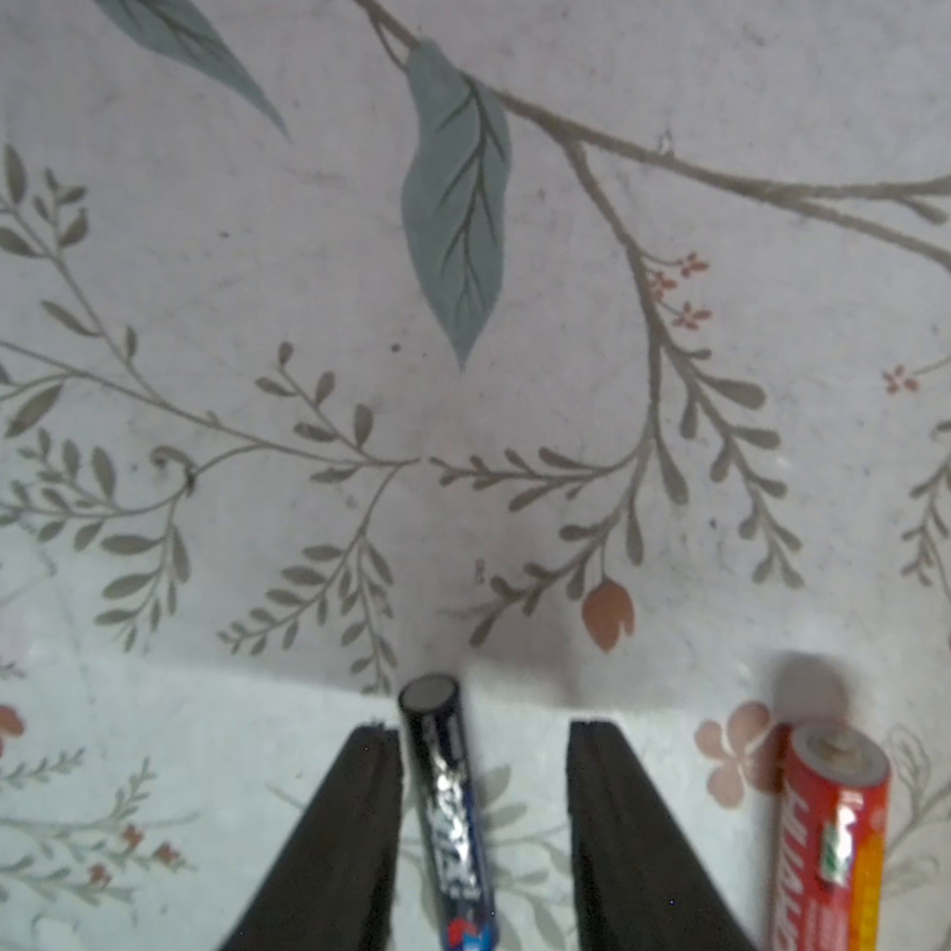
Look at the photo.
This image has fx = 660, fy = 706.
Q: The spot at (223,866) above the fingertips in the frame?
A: no
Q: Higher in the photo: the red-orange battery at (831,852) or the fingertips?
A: the fingertips
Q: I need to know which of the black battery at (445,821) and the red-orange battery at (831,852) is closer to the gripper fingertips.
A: black battery
